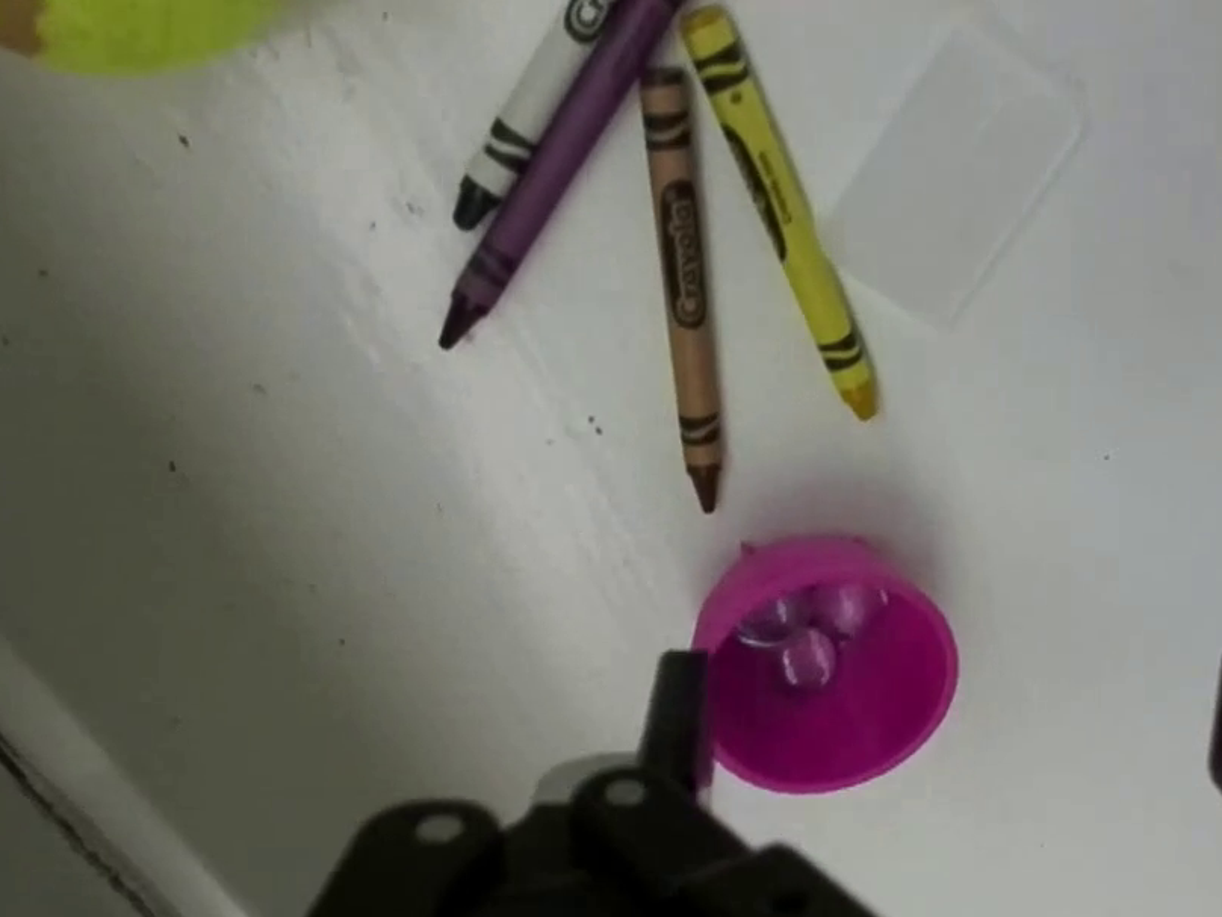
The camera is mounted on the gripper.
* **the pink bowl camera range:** 25.8 cm
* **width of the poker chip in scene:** Poker chip not found
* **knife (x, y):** Not in view
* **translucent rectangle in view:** True
